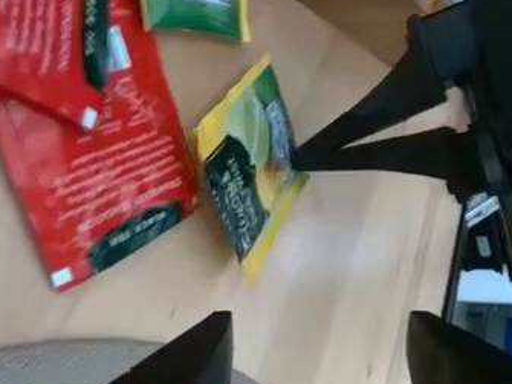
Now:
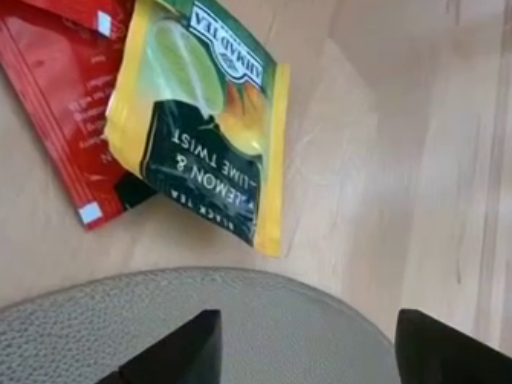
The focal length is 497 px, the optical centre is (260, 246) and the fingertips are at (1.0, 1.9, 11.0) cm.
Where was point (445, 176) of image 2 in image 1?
[375, 267]
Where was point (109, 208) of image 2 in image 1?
[79, 274]
